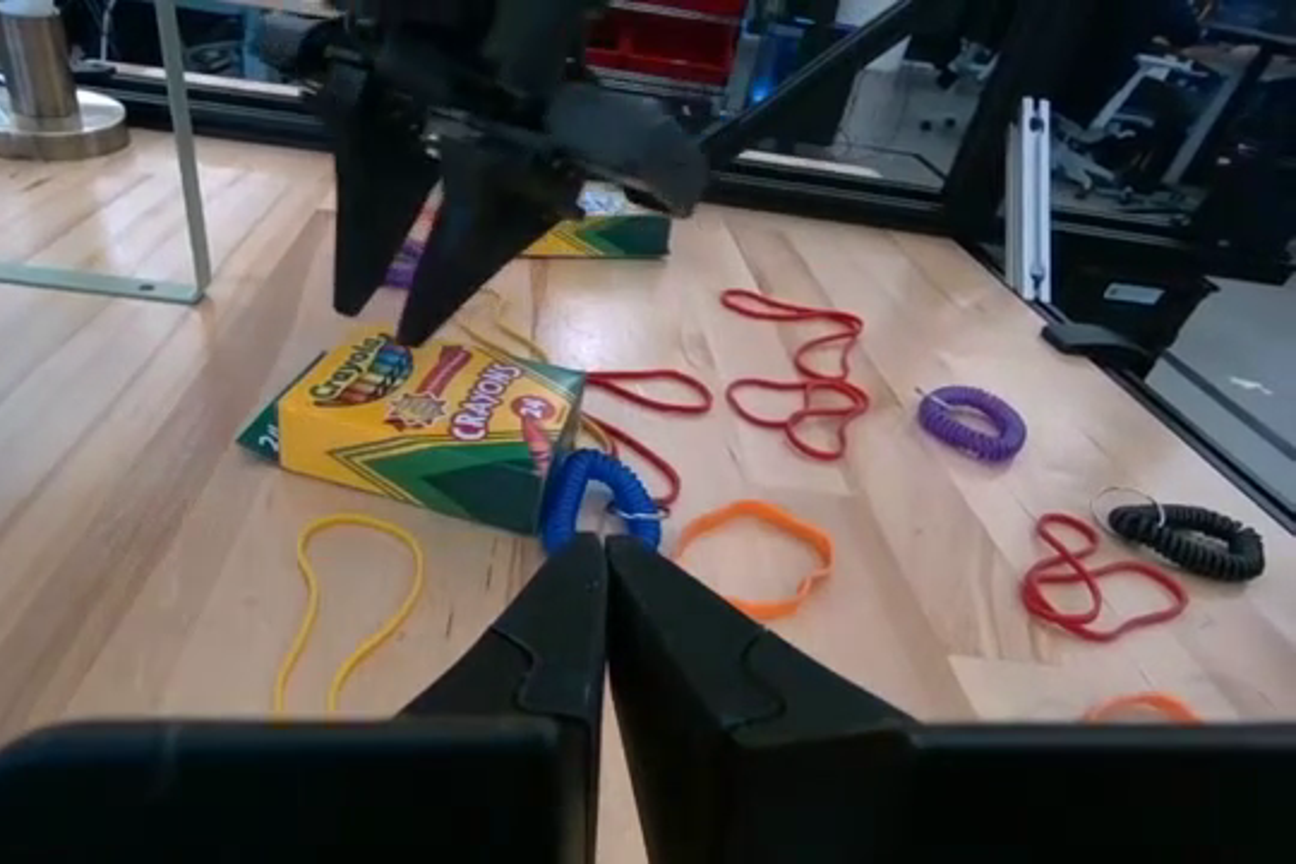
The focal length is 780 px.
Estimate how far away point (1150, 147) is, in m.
3.527
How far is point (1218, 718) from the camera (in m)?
0.241
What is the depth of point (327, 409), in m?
0.265
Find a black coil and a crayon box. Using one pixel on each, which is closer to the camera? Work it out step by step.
Black coil: at (1191, 536), depth ~ 30.9 cm
Crayon box: at (435, 423), depth ~ 26.4 cm
Compare the depths: 26.4 < 30.9
Closer to the camera: crayon box
